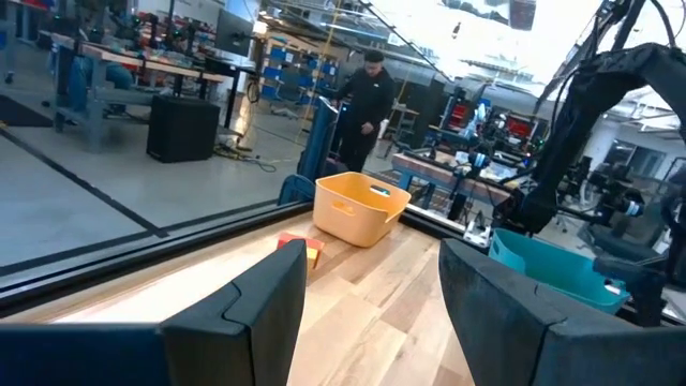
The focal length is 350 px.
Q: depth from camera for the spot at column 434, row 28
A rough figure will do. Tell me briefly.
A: From the viewpoint of this photo, the spot at column 434, row 28 is 4.5 m away.
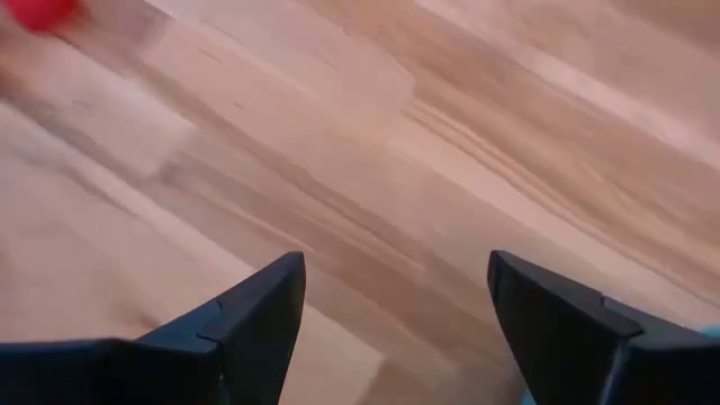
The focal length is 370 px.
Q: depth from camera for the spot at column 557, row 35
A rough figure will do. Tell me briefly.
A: From the viewpoint of this photo, the spot at column 557, row 35 is 0.2 m away.
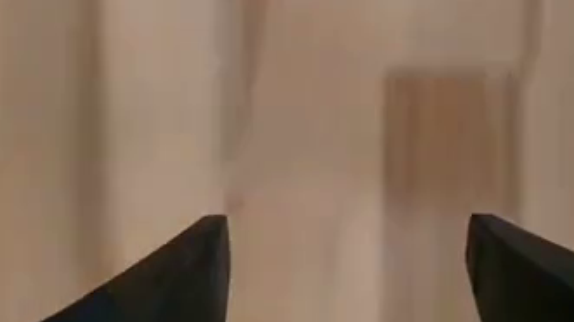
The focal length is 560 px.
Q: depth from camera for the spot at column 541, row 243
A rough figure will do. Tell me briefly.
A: From the viewpoint of this photo, the spot at column 541, row 243 is 0.1 m away.
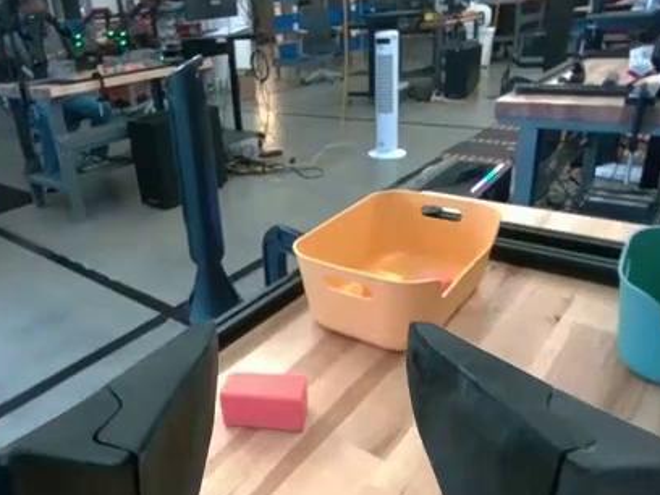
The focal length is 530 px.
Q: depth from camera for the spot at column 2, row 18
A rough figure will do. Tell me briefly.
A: From the viewpoint of this photo, the spot at column 2, row 18 is 3.2 m away.
